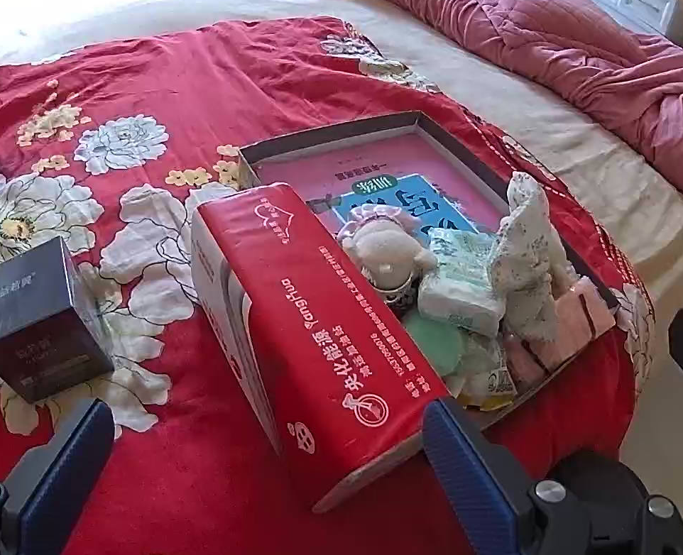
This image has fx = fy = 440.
Question: Compare the depth of the point at (297, 439) and the point at (399, 291); which is closer to the camera?
Answer: The point at (297, 439).

Question: So how far away from us is the point at (572, 419) in this picture (inches)?
Answer: 11.7 in.

Question: Are the camera and the point at (170, 496) separated by more than 20 in? Reply YES or NO.
Answer: NO.

Question: Is the point at (534, 419) more than 5 in from where the picture was taken? Reply YES or NO.
Answer: YES.

Question: Distance of the point at (35, 542) from the lens (inches)?
Answer: 2.2 in.

